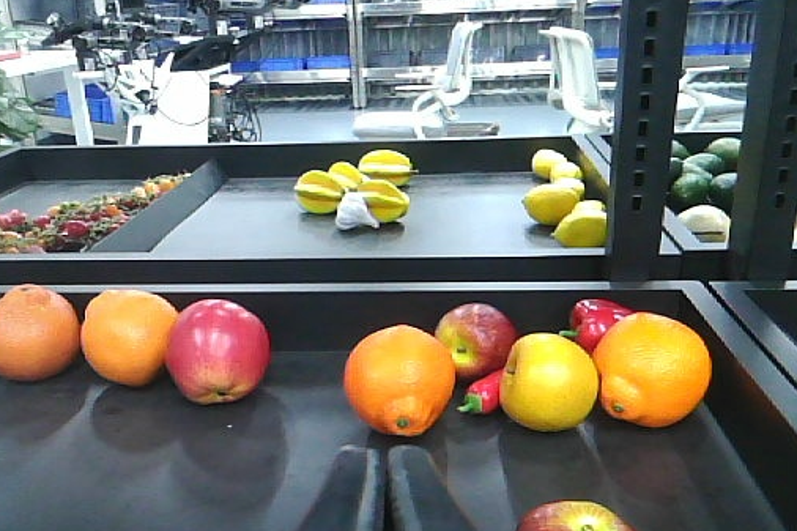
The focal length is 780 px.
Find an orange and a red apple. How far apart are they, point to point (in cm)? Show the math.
Orange: at (400, 371), depth ≈ 64.0 cm
Red apple: at (218, 347), depth ≈ 70.4 cm
Offset in the image plane ≈ 16.4 cm
Depth offset = 70.4 - 64.0 = 6.4 cm
Distance = √(offset in the image plane² + depth offset²) = √(16.4² + 6.4²) = 17.6 cm
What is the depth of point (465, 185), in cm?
150.9
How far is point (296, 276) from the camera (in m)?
0.926
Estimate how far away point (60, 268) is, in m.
0.947
